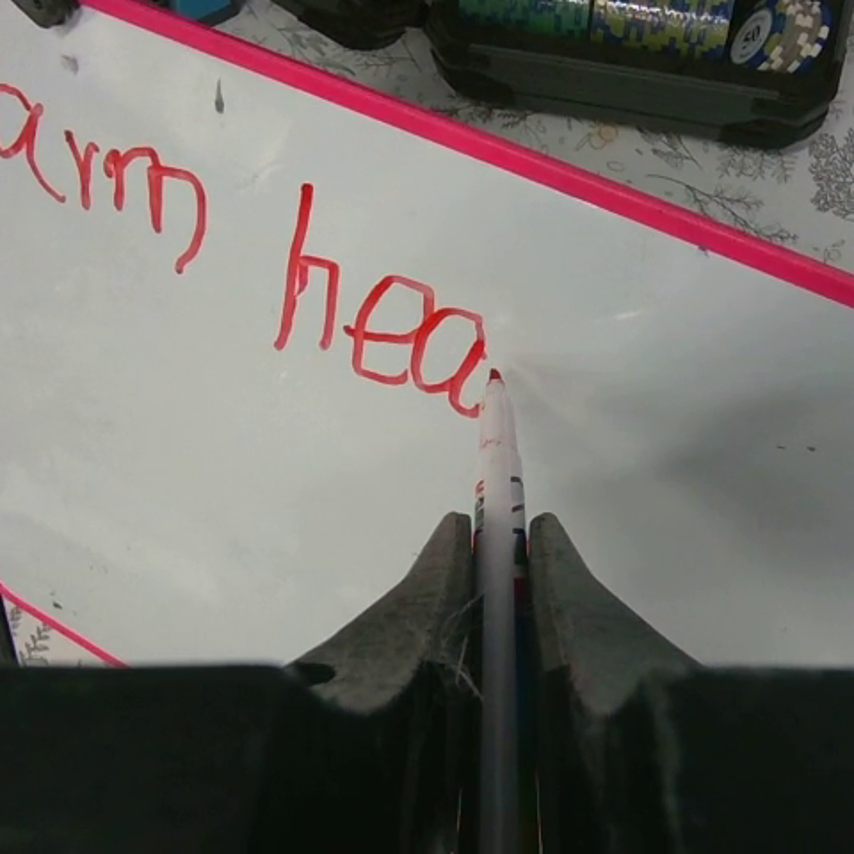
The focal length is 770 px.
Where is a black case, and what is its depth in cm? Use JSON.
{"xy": [634, 54], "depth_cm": 37.9}
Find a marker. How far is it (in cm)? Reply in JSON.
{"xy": [499, 447], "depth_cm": 16.0}
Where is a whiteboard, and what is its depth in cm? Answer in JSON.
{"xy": [278, 499], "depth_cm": 26.2}
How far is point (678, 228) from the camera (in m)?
0.171
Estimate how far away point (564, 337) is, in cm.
19.3
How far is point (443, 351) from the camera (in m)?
0.209
